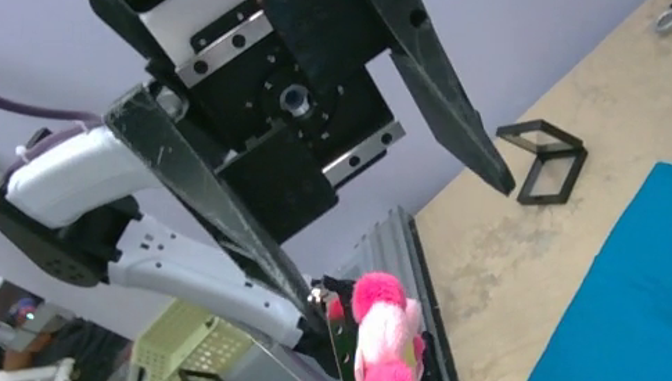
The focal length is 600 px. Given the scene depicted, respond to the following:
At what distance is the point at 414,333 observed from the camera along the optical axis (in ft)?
0.45

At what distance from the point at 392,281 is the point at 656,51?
643 mm

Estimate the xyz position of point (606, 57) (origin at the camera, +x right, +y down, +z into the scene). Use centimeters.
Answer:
(33.2, -16.4, 72.6)

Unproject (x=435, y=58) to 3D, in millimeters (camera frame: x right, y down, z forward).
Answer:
(42, -54, 253)

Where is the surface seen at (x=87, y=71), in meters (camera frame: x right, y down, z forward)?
(-0.298, -0.142, 0.775)

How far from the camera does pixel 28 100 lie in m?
0.80

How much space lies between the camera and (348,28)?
275 millimetres

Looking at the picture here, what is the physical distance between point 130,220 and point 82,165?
13.3 centimetres

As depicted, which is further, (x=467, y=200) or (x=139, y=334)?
(x=139, y=334)

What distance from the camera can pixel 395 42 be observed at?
0.861ft

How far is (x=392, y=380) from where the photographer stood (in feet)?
0.40

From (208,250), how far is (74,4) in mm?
341

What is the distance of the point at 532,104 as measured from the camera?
817 mm

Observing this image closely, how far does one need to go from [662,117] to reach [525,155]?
7.11 inches

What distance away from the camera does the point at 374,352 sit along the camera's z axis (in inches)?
5.07

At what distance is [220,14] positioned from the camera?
27.3 centimetres

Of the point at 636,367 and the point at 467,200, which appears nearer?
the point at 636,367

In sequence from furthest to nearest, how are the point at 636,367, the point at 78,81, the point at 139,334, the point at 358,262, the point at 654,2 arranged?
the point at 139,334 → the point at 358,262 → the point at 78,81 → the point at 654,2 → the point at 636,367

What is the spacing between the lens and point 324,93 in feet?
0.92

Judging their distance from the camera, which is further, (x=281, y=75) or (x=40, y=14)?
(x=40, y=14)

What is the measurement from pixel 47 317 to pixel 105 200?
89.5cm

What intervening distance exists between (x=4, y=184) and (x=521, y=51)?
0.60 meters

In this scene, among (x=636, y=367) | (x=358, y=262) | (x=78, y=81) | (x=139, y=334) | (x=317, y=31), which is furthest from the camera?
(x=139, y=334)
